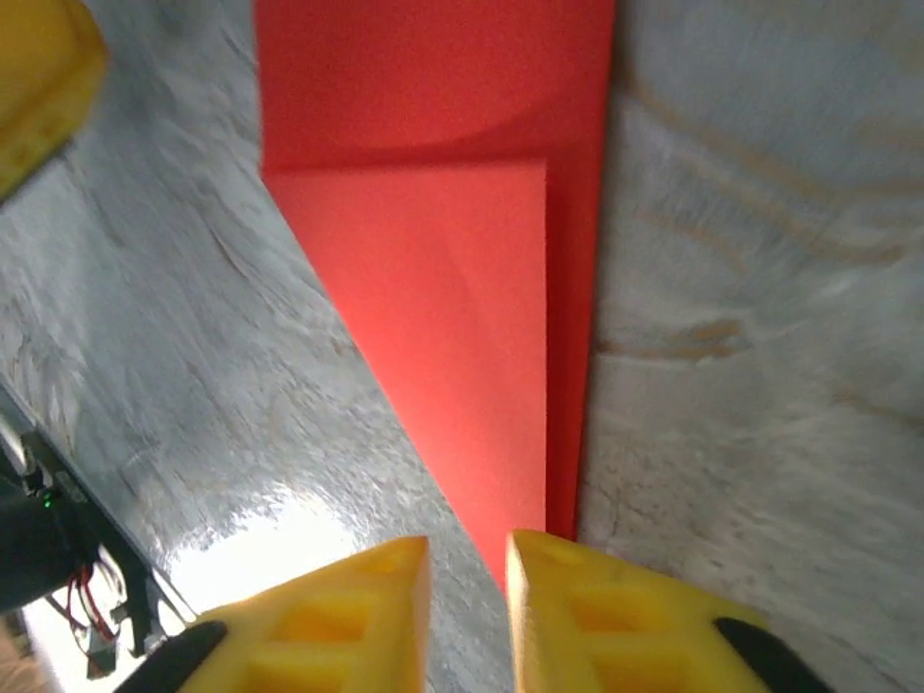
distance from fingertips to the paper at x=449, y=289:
2.0 inches.
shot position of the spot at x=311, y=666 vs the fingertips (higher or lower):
Lower.
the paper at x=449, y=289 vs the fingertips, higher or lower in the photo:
Higher.
